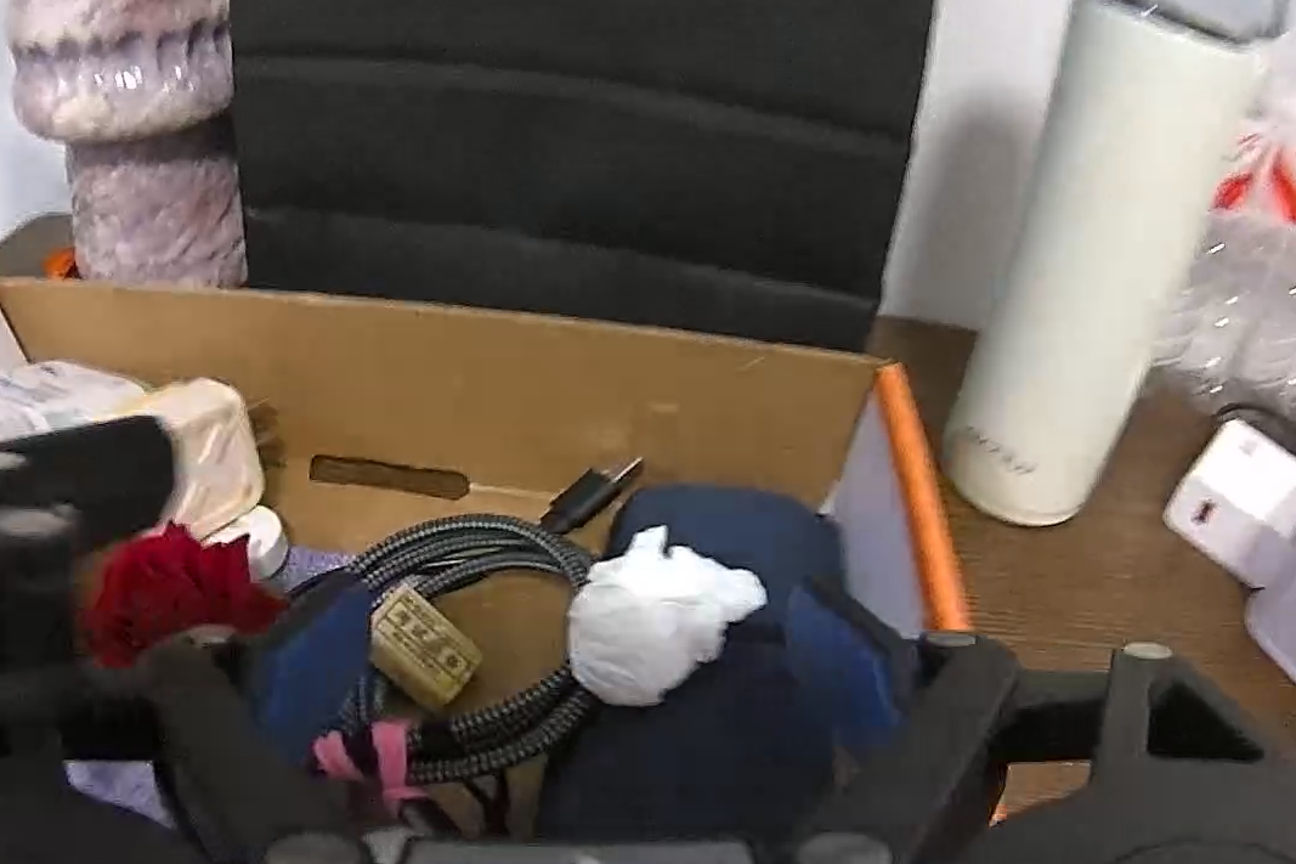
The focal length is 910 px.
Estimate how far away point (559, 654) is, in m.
0.255
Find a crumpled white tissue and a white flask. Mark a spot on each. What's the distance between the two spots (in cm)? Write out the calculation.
Crumpled white tissue: pixel (660, 633), depth ~ 19.9 cm
White flask: pixel (1115, 230), depth ~ 24.0 cm
Offset in the image plane ~ 17.8 cm
Depth offset = 24.0 - 19.9 = 4.1 cm
Distance = sqrt(offset in the image plane**2 + depth offset**2) = sqrt(17.8**2 + 4.1**2) = 18.3 cm
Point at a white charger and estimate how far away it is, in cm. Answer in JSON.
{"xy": [1237, 500], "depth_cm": 27.9}
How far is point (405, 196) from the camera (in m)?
0.334
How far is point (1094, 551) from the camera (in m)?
0.295
